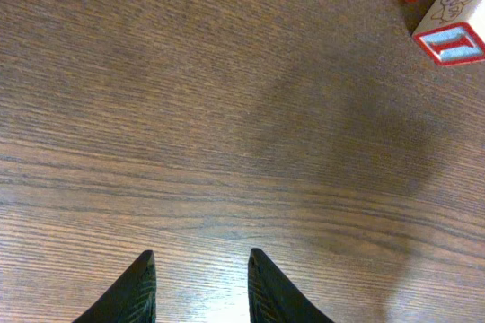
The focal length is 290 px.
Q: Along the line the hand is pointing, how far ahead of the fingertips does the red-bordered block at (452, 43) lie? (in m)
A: 0.100 m
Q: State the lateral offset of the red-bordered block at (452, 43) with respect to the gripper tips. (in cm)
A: right: 13.6 cm
